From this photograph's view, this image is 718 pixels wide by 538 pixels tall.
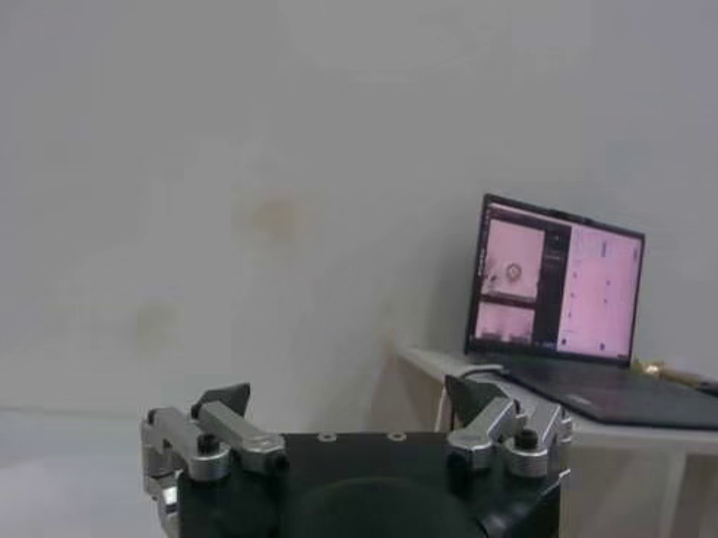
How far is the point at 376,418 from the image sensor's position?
0.801 m

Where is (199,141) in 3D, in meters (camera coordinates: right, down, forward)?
(-0.230, -0.184, 0.681)

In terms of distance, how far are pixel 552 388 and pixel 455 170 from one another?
38.6 centimetres

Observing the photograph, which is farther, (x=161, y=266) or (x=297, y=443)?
(x=161, y=266)

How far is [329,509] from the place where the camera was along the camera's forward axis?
0.126m

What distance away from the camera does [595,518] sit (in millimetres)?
902

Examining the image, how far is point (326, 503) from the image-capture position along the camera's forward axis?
128 millimetres

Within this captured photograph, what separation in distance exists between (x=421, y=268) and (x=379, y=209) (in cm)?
12.2

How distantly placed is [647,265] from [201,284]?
33.21 inches

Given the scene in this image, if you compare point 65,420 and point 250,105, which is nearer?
point 65,420

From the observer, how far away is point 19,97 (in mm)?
609

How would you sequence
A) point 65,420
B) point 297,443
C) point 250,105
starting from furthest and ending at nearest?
point 250,105 → point 65,420 → point 297,443

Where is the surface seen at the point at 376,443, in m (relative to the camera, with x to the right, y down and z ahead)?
(0.006, 0.060, 0.165)

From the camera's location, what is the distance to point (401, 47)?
2.539 feet

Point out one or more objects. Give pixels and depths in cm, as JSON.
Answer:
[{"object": "laptop", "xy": [556, 287], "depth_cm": 82.2}]

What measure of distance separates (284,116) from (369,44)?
0.179m

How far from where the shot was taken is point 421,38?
0.785 metres

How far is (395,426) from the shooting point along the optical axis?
31.94 inches
